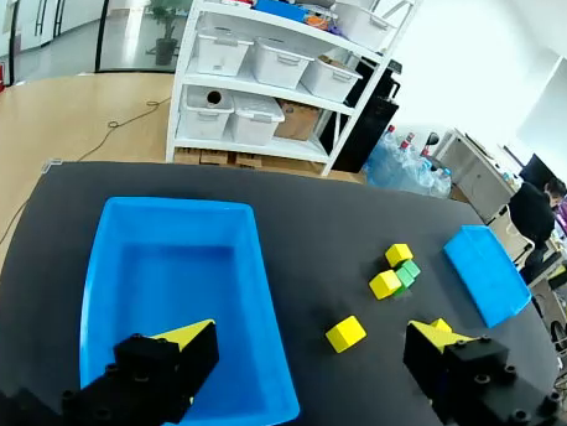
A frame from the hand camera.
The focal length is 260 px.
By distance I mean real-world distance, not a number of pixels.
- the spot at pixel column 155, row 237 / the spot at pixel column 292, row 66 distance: 51in
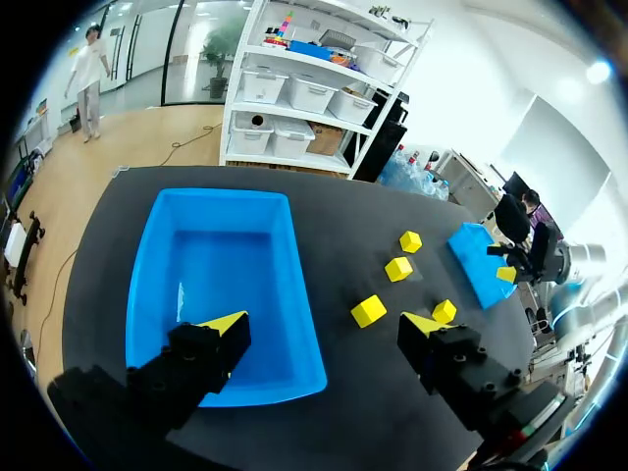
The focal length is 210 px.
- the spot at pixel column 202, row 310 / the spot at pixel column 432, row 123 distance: 109in
